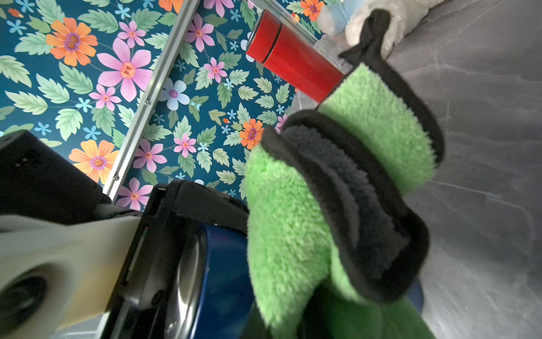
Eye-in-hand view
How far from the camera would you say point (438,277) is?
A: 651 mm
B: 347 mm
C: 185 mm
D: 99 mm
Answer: C
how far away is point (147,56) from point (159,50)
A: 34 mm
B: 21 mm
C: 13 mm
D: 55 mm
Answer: A
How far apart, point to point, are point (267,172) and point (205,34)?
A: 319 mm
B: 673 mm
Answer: B
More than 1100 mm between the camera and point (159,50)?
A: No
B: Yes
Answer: A
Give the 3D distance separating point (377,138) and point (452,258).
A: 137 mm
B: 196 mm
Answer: B
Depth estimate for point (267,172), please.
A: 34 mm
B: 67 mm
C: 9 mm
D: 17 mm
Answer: B
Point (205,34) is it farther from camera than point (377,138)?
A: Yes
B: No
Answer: A
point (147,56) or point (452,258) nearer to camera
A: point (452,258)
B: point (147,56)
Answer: A
